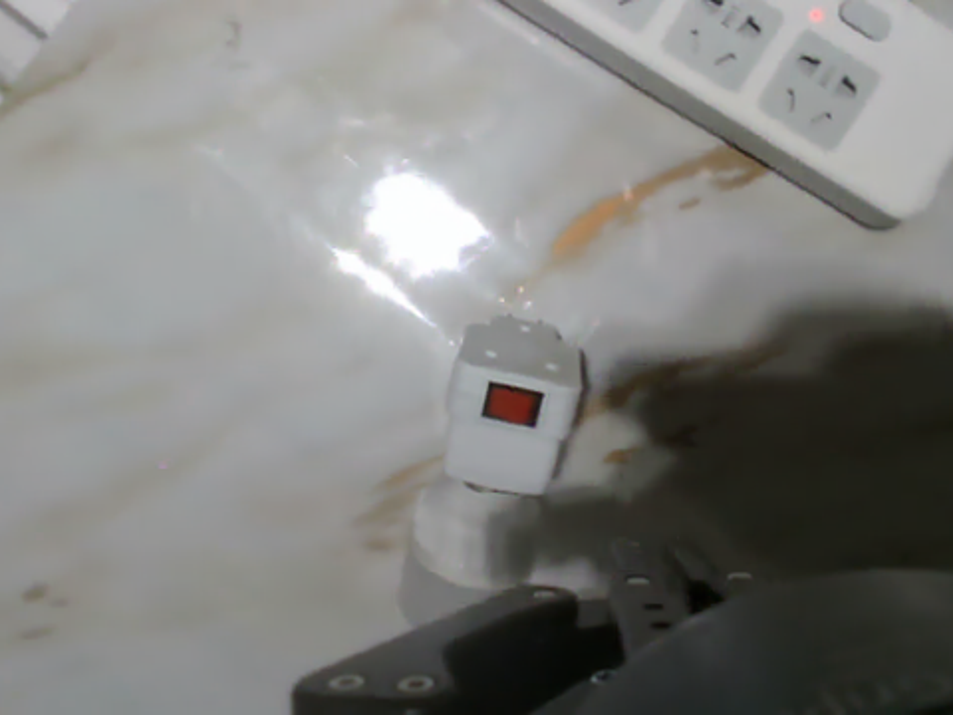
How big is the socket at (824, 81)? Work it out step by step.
True size ≈ 3.3 cm
Opposite edges: (794, 131), (843, 51)
Size in pixels = sqrt((843 - 794)^2 + (131 - 51)^2) = 94 px
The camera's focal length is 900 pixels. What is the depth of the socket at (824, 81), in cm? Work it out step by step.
Depth = focal length * true size / size in pixels = 900 * 3.3 / 94 = 31.6 cm
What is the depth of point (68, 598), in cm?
37.3
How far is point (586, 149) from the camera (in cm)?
36.3
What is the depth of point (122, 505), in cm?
37.1
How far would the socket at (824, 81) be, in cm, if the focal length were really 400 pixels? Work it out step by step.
Depth = focal length * true size / size in pixels = 400 * 3.3 / 94 = 14.0 cm
